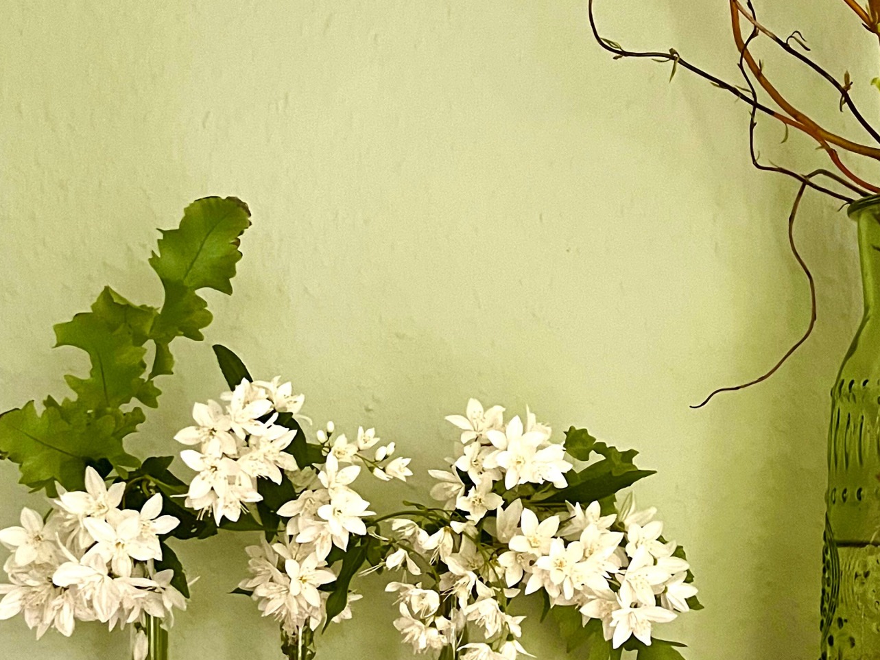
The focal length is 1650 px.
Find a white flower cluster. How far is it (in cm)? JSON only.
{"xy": [524, 557], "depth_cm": 77.9}
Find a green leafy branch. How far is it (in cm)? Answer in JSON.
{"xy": [124, 355], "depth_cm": 76.6}
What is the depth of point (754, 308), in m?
0.876
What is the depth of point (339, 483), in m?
0.755
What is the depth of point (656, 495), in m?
0.870
